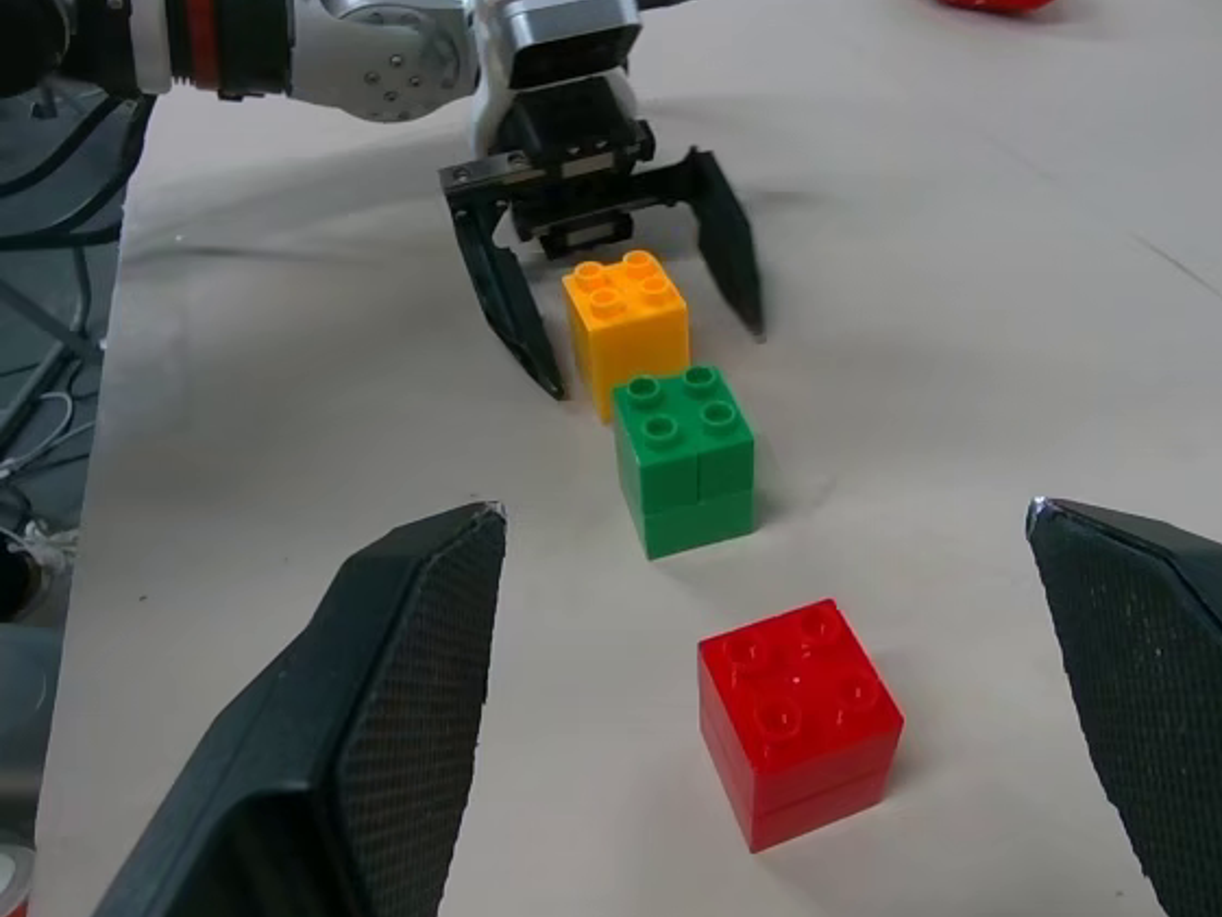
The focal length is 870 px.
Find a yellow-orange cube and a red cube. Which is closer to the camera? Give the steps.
Yellow-orange cube: at (626, 310), depth ≈ 25.2 cm
Red cube: at (800, 717), depth ≈ 15.7 cm
Compare the depths: 15.7 < 25.2
Answer: red cube
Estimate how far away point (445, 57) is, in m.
0.313
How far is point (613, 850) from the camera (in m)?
0.177
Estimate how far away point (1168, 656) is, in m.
0.074
